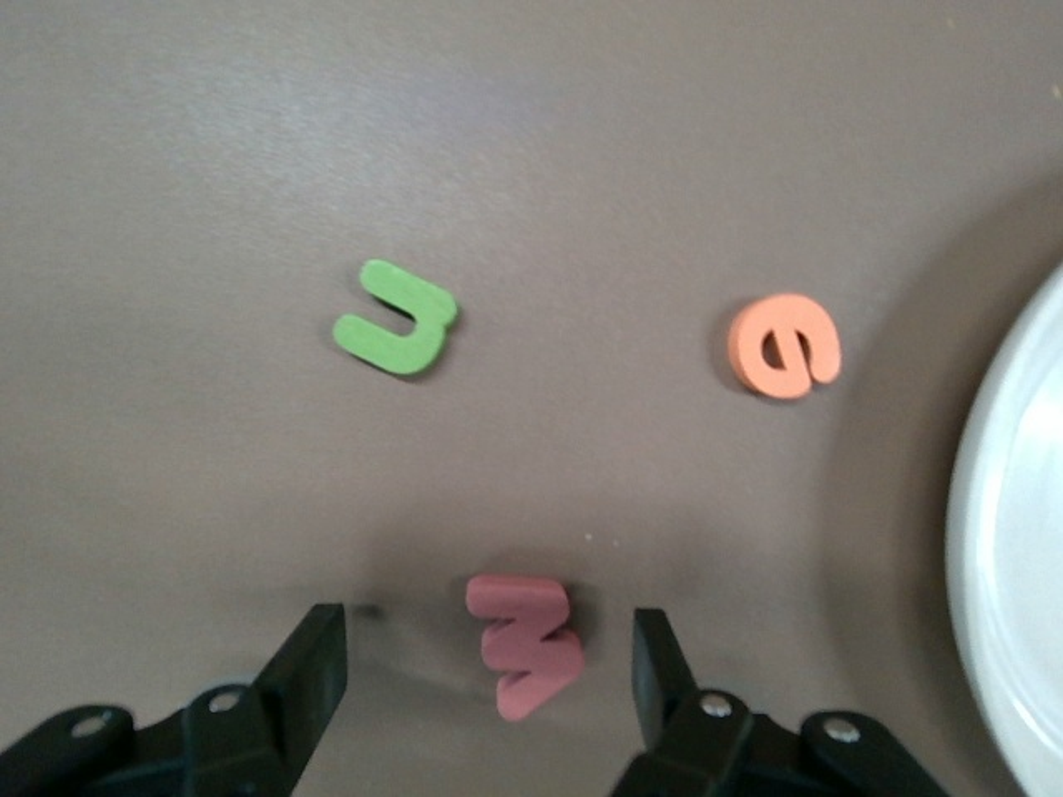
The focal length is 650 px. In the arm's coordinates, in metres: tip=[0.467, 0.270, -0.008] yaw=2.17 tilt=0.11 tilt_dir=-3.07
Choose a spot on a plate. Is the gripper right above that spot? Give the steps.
Plate: pixel (1005, 498)
Where the gripper would land: (493, 635)
Error right in the picture ≈ 0.129 m
Error up in the picture ≈ 0.033 m
Picture right, in the arm's axes = (cos(yaw), sin(yaw)) = (cos(2.17), sin(2.17)) = (-0.564, 0.826)
Picture up, in the arm's axes = (-sin(yaw), cos(yaw)) = (-0.826, -0.564)
Move = error right × picture right + error up × picture up = 0.129 × (-0.564, 0.826) + 0.033 × (-0.826, -0.564) = (-0.100, 0.088) m
New position = tip + move = (0.467, 0.270) + (-0.100, 0.088) = (0.367, 0.358) m
Distance to move = √((-0.100)² + 0.088²) = 0.133 m
Lined up (within 0.02 m)? 0.133 ≥ 0.02, so no
